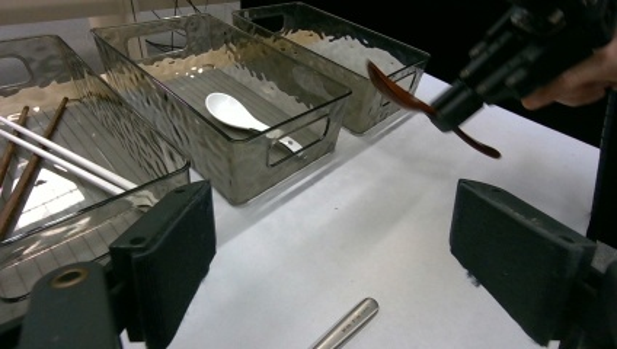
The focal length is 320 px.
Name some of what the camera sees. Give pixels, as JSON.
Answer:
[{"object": "spoon", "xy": [408, 98]}]

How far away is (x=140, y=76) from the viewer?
30.7cm

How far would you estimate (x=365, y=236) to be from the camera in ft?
0.950

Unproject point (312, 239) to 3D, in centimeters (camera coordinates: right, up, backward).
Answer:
(0.3, -5.6, -27.8)

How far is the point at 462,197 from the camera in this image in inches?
3.65

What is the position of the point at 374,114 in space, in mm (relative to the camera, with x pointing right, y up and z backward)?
(85, 78, -403)

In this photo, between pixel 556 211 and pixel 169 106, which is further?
pixel 556 211

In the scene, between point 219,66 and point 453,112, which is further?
point 219,66

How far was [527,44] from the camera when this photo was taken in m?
0.245

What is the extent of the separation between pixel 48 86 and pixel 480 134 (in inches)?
21.67

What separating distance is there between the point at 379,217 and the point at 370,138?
13.1cm

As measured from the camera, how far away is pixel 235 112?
370 mm

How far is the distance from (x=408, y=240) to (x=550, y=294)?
0.233m

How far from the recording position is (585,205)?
0.372 meters

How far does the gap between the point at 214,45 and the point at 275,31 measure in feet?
0.434

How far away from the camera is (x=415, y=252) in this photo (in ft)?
0.933

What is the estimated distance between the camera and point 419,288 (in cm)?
25.8

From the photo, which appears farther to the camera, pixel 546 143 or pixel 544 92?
pixel 546 143
